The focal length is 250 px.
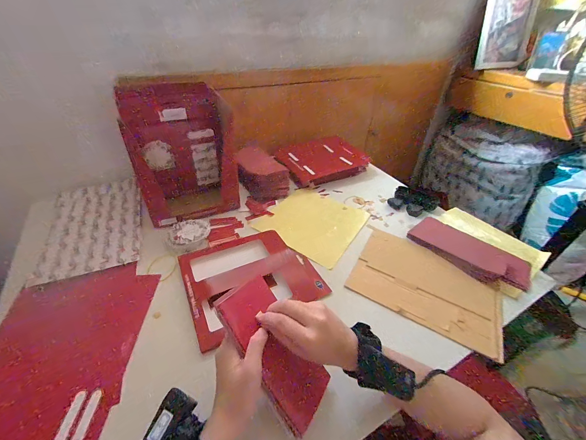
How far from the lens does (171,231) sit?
54.0 centimetres

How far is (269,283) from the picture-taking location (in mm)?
473

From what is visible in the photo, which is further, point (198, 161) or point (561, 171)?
point (561, 171)

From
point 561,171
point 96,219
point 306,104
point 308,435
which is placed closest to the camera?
point 308,435

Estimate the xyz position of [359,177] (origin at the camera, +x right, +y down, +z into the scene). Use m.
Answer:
(0.215, -0.136, 0.820)

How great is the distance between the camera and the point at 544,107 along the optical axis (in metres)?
0.947

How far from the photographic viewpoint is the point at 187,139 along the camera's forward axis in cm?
59.9

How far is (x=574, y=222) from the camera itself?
101.8cm

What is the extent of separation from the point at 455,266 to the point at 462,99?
1.125 metres

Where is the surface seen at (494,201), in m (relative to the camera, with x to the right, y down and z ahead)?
(1.011, -0.091, 1.275)

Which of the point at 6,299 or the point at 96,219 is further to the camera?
the point at 96,219

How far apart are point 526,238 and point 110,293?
5.625ft

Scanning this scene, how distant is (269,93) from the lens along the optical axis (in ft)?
2.589

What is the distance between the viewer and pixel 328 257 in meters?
0.536

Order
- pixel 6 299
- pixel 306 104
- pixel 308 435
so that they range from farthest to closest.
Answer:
1. pixel 306 104
2. pixel 6 299
3. pixel 308 435

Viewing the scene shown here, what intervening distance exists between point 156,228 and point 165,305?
190 mm

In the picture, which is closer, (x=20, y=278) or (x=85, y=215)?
(x=20, y=278)

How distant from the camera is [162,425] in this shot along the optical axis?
0.808ft

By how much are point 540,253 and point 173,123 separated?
34.75 inches

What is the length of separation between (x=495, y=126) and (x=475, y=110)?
0.399ft

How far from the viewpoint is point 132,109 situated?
20.87 inches

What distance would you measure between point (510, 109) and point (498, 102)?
0.067 metres

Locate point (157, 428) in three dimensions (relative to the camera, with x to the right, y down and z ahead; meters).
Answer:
(-0.130, 0.200, 0.244)
